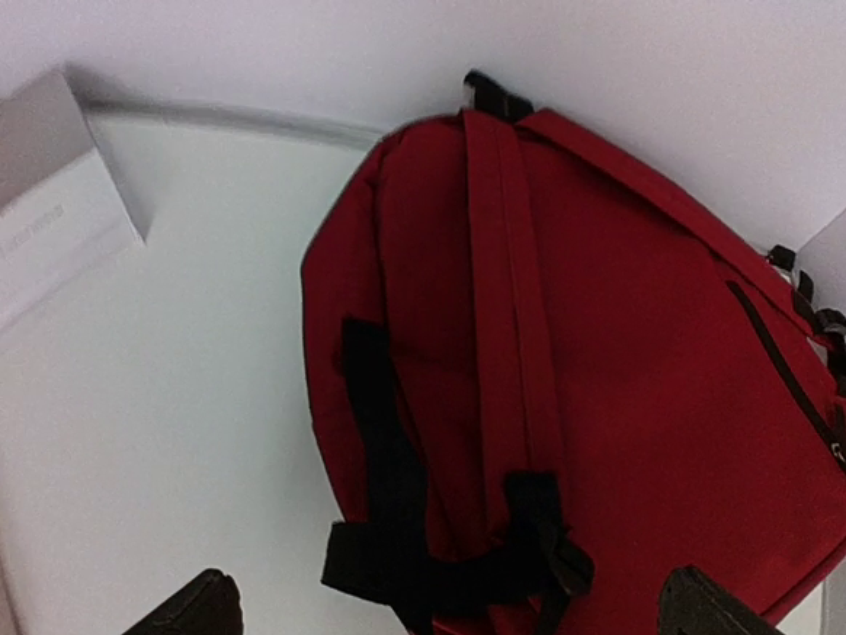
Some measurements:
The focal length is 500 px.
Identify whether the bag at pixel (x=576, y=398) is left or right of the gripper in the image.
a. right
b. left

a. right

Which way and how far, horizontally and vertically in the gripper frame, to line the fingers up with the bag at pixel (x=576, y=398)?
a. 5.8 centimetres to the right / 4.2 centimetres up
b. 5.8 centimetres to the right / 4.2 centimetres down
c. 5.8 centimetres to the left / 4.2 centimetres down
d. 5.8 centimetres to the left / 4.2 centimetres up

b. 5.8 centimetres to the right / 4.2 centimetres down

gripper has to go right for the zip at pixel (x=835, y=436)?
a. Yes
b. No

a. Yes

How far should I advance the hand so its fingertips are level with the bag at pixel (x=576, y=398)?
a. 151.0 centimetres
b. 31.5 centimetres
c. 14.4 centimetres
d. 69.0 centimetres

c. 14.4 centimetres

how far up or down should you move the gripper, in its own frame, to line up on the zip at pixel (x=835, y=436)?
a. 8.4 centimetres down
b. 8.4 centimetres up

a. 8.4 centimetres down

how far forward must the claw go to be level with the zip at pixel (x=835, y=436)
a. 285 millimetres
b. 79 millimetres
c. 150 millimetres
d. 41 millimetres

c. 150 millimetres

